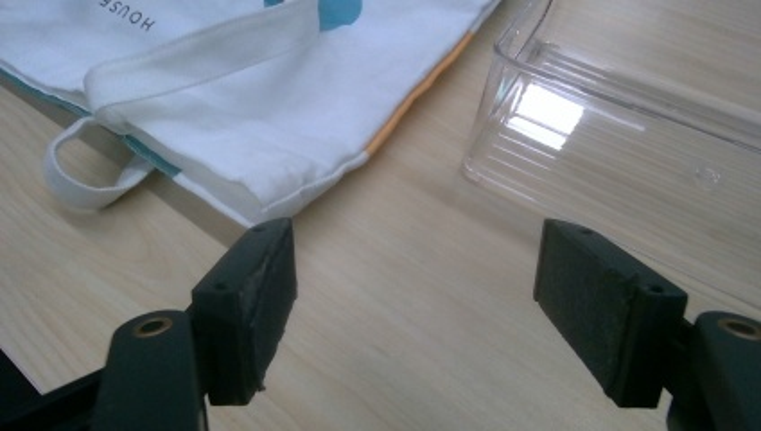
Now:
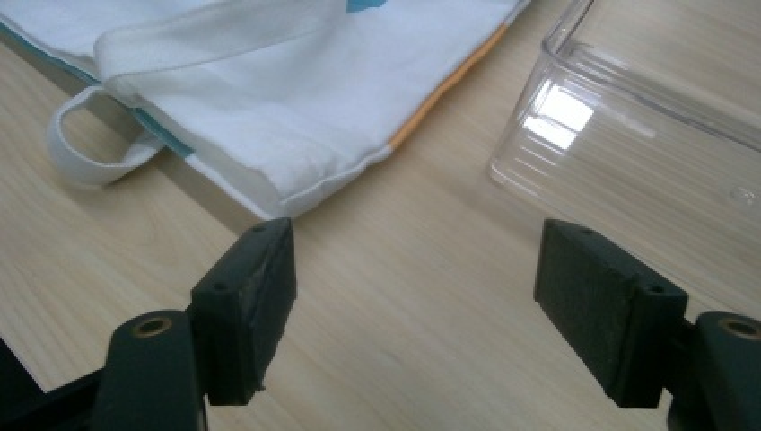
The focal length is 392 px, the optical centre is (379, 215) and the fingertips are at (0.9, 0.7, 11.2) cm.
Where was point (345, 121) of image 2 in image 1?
[323, 132]
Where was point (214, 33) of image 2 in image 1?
[194, 60]
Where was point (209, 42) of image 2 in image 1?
[189, 68]
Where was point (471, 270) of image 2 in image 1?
[452, 264]
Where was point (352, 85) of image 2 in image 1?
[326, 97]
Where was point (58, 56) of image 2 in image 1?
[52, 93]
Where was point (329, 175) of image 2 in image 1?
[308, 182]
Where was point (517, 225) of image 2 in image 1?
[494, 219]
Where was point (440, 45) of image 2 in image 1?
[408, 55]
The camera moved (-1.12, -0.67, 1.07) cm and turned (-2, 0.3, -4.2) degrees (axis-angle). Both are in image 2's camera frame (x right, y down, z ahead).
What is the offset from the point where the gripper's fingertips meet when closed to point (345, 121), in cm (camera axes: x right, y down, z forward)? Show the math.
Match in image 1: (323, 132)
Lens distortion: small
Without the rotation = (323, 132) rotated by (2, -0.3, 4.2) degrees = (327, 114)
Shift in x = 327 - 345 = -18 px
Pixels from centre = 327 - 379 = -52 px
Depth = (focal length · move right - pixels from centre · move ahead) / shift = (392 · (-1.12) - (-52) · 1.07) / (-18) = (-439.04 - (-55.64)) / (-18) = -383.4 / (-18) = 21.3 cm
Right of the camera = (x - centre x) · depth / focal length = (345 - 379) · 21.3 / 392 = -1.8 cm
Down from the camera = (y - centre y) · depth / focal length = (121 - 215) · 21.3 / 392 = -5.1 cm
From the fingertips = (right, down, depth) - fingertips = (-1.8, -5.1, 21.3) - (0.9, 0.7, 11.2) = (-2.7, -5.8, 10.1) cm
If I closed now, would that point be between the fingertips? no
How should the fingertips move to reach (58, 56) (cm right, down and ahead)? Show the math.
Match in image 1: (52, 93)
Lens distortion: small
Without the rotation = (52, 93) rotated by (2, -0.3, 4.2) degrees = (55, 53)
Shift in x = 55 - 58 = -3 px, too small to triangulate
Estimated depth ≈ 20.8 cm
Right of the camera ≈ -17.2 cm
Down from the camera ≈ -8.5 cm
From the fingertips = (right, down, depth) - fingertips = (-17.2, -8.5, 20.8) - (0.9, 0.7, 11.2) = (-18.1, -9.2, 9.6) cm
If I closed now, would that point be between the fingertips? no
